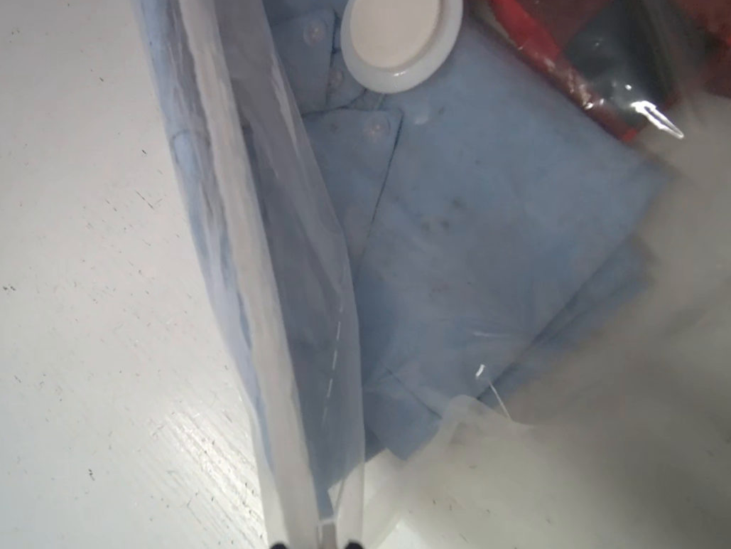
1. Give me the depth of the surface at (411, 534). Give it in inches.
Approximately 7.4 inches.
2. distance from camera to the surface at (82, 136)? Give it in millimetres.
274 millimetres or so.
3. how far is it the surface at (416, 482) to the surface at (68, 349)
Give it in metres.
About 0.194 metres, straight-line.
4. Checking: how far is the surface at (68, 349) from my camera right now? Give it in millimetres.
It's about 243 millimetres away.
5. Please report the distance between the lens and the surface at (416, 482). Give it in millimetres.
It's roughly 193 millimetres from the lens.
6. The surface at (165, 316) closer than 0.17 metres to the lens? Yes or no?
no
